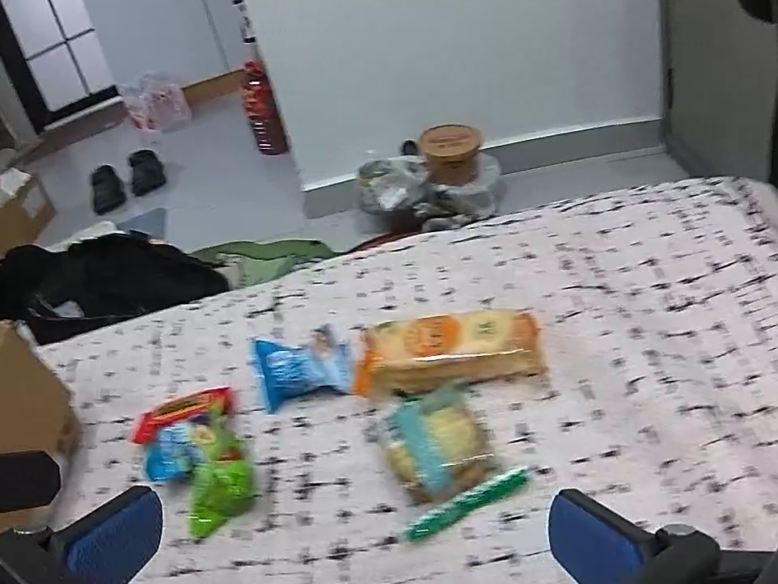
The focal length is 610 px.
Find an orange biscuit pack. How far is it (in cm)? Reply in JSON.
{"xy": [416, 356], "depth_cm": 32.7}
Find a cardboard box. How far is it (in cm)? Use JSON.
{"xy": [15, 221], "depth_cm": 173.2}
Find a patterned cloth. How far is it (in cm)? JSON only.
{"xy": [725, 395], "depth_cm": 27.4}
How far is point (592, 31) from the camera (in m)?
1.178
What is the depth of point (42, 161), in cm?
252.0
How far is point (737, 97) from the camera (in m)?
0.969
